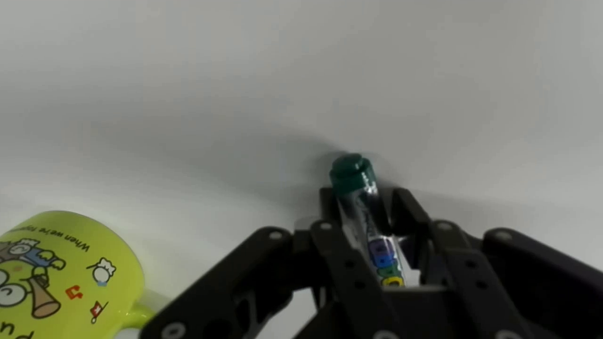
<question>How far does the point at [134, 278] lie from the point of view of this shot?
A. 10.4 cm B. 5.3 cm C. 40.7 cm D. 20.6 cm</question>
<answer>D.</answer>
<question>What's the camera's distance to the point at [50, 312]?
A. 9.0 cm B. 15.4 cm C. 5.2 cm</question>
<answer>B.</answer>
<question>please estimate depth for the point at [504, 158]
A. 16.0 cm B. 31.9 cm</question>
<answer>A.</answer>
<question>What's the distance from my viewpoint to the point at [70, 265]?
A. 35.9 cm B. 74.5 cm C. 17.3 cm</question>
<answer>C.</answer>
